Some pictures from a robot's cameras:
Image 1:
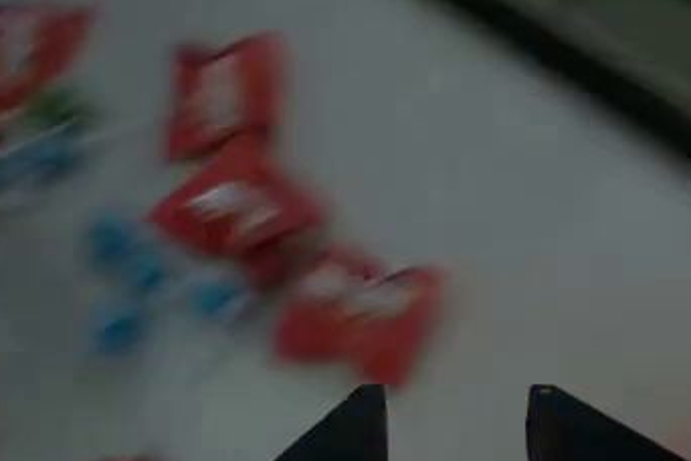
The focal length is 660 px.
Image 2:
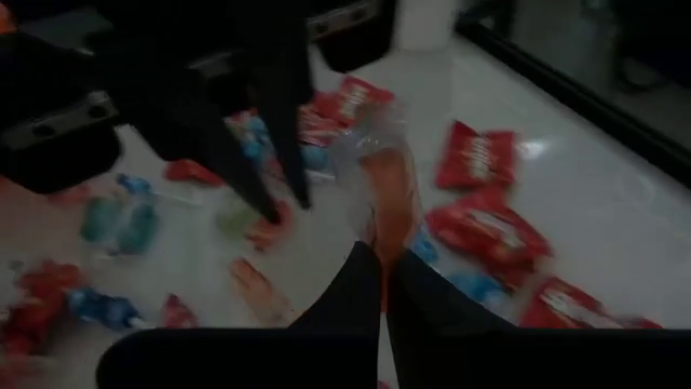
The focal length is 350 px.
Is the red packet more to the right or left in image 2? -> Right
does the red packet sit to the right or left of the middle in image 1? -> Left
